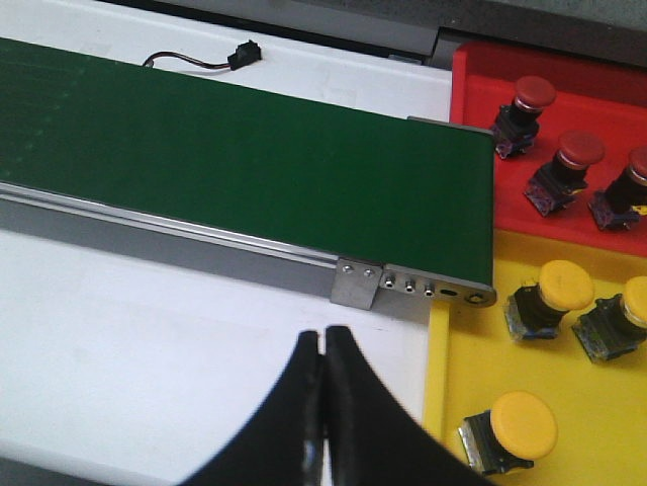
Input: Need depth of pixel (133,173) from the camera. Answer in a sentence.
Output: Its depth is about 377mm.
Input: Need depth of pixel (413,413) from the camera. Answer in a sentence.
Output: Its depth is about 363mm.
Input: Need depth of pixel (403,447) from the camera. Answer in a sentence.
Output: Its depth is about 68mm.
Input: Need depth of pixel (309,200) from the camera. Answer in a sentence.
Output: Its depth is about 376mm.
Input: Need depth of pixel (191,108) from the camera. Answer in a sentence.
Output: Its depth is about 419mm.
Input: Need depth of pixel (534,134) from the camera. Answer in a sentence.
Output: Its depth is about 482mm.
Input: Pixel (133,173) from pixel (413,413), distance? Answer in a sentence.
Output: I get 273mm.
Input: What's the distance to pixel (178,231) from the camera position? Tell me briefly.
Output: About 362mm from the camera.
